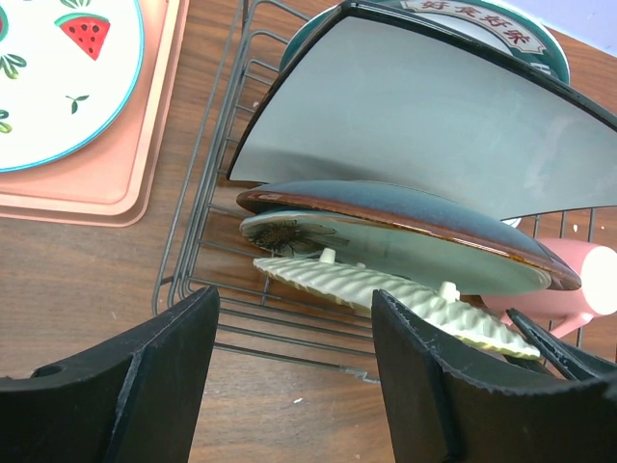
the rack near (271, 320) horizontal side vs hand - left
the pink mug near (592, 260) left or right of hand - right
